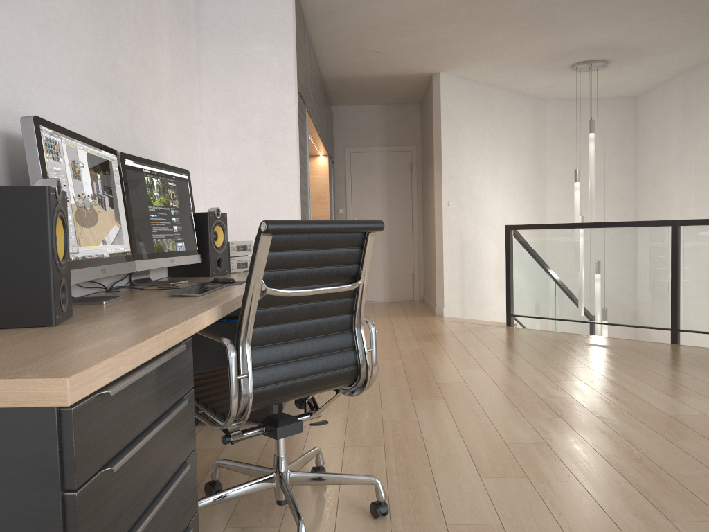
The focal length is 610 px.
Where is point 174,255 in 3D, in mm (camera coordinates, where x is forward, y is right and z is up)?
(2734, -803, 45)

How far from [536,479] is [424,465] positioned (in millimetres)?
436

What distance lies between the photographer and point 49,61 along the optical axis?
2022 millimetres

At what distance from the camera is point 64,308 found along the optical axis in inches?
60.1

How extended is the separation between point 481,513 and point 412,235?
6.50 metres

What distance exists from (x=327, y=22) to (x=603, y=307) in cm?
340

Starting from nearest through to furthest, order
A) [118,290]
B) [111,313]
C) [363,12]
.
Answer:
[111,313], [118,290], [363,12]

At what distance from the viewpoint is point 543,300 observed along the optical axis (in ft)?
19.0

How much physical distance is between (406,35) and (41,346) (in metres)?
4.94

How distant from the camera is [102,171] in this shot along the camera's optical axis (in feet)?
6.95

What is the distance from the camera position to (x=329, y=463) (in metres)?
2.55

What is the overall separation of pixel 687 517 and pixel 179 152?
289 centimetres

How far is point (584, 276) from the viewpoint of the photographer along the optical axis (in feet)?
18.0

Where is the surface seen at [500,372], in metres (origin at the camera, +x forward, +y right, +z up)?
(4.12, 0.98, -0.71)

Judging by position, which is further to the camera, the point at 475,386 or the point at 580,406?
the point at 475,386

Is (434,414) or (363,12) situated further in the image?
(363,12)

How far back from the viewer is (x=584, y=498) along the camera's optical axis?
7.09ft

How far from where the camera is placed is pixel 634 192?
8346 millimetres

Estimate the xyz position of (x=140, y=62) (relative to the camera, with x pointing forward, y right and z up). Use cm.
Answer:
(284, -99, 94)

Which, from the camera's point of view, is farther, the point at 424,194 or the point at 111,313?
the point at 424,194

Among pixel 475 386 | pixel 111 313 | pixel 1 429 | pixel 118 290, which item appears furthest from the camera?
pixel 475 386

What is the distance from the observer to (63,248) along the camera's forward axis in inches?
61.5

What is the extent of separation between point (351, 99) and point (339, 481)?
6.62 meters
